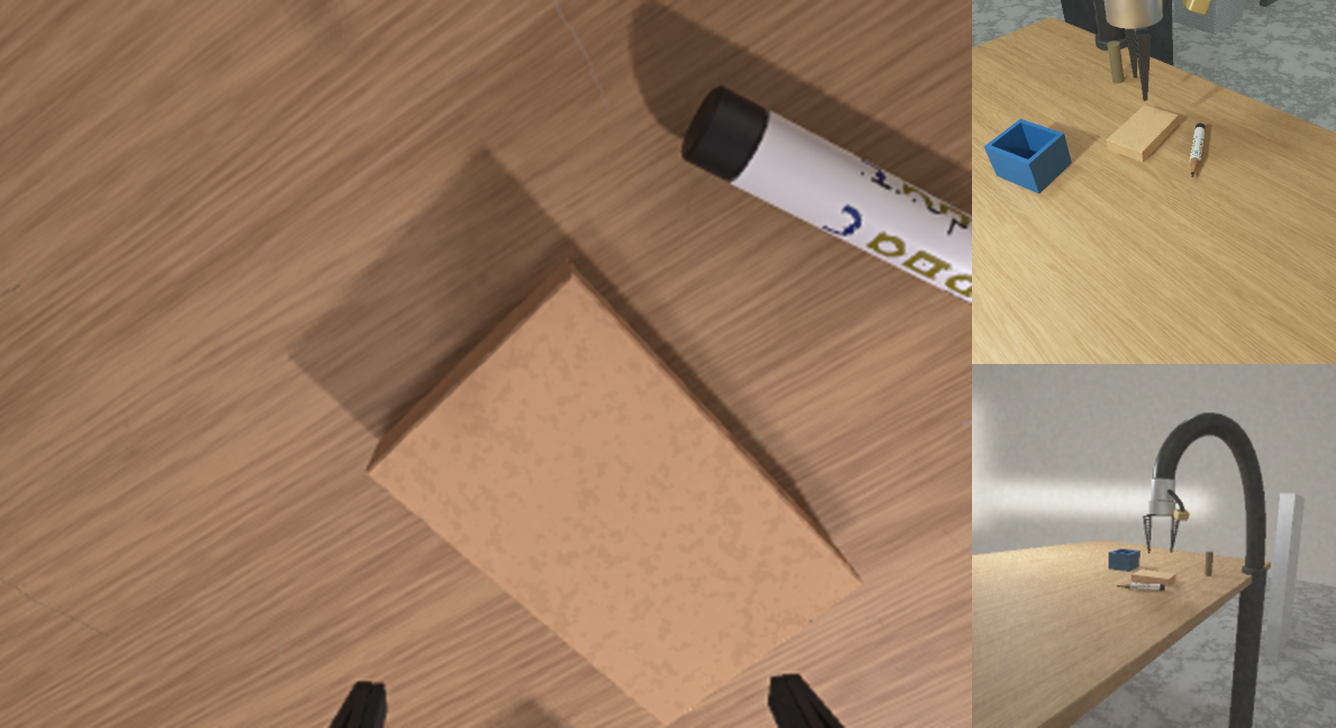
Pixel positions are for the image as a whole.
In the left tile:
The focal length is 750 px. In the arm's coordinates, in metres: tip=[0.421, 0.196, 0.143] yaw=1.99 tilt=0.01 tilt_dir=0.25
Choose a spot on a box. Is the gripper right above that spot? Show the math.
Box: pixel (611, 502)
Where the gripper would land: (560, 519)
Offset right in the image ≈ 0.013 m
Offset up in the image ≈ 0.005 m
Image right, in the arm's axes = (cos(yaw), sin(yaw)) = (cos(1.99), sin(1.99)) = (-0.407, 0.913)
Image up, in the arm's axes = (-sin(yaw), cos(yaw)) = (-0.913, -0.407)
Move = offset right × image right + offset up × image up = 0.013 × (-0.407, 0.913) + 0.005 × (-0.913, -0.407) = (-0.010, 0.010) m
Target = tip + move = (0.421, 0.196) + (-0.010, 0.010) = (0.411, 0.206) m
Length of the move = √((-0.010)² + 0.010²) = 0.014 m
Lined up (within 0.02 m)? 0.014 < 0.02, so yes
